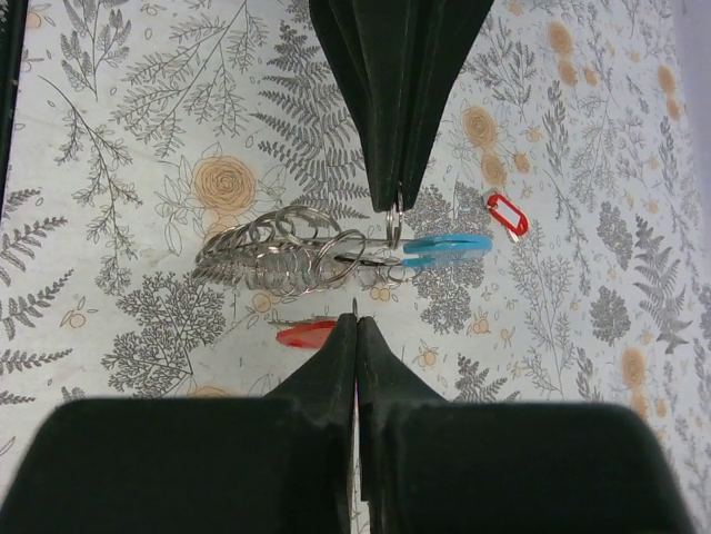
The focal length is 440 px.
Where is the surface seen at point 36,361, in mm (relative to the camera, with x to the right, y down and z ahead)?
(-167, 46, 222)

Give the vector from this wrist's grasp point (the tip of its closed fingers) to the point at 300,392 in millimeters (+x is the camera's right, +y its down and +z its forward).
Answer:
(-11, 4, -67)

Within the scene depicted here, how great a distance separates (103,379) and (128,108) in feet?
0.53

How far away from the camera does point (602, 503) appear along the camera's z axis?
0.097 ft

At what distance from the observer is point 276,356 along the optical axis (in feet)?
0.91

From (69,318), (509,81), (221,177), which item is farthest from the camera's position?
(509,81)

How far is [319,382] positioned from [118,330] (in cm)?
19.9

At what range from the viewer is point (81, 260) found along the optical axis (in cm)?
23.8

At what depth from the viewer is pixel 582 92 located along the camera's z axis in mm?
471

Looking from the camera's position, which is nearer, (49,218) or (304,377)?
(304,377)

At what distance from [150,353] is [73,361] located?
0.04 metres

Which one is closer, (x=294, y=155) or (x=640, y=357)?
(x=294, y=155)

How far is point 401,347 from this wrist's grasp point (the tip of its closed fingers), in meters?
0.18

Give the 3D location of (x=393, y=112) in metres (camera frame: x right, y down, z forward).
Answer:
(0.010, -0.045, 0.123)

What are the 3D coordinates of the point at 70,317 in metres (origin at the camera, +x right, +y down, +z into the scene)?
(-0.156, 0.025, 0.232)

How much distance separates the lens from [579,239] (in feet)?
1.41

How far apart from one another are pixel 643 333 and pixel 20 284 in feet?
1.75

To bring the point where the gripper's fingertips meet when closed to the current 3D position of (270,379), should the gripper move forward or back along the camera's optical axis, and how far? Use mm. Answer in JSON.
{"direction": "forward", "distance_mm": 125}

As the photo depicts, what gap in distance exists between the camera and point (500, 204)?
1.259 ft

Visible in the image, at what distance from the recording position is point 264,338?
10.91 inches

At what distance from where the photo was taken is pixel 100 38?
260 mm

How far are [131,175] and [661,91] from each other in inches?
24.46

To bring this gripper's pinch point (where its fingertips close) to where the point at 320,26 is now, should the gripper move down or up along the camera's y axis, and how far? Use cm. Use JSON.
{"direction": "up", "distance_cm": 10.4}

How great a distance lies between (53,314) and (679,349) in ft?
1.90

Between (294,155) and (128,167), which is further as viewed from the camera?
(294,155)

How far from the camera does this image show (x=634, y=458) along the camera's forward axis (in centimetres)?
3.1

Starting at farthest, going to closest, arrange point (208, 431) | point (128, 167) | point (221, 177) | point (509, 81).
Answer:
point (509, 81), point (221, 177), point (128, 167), point (208, 431)
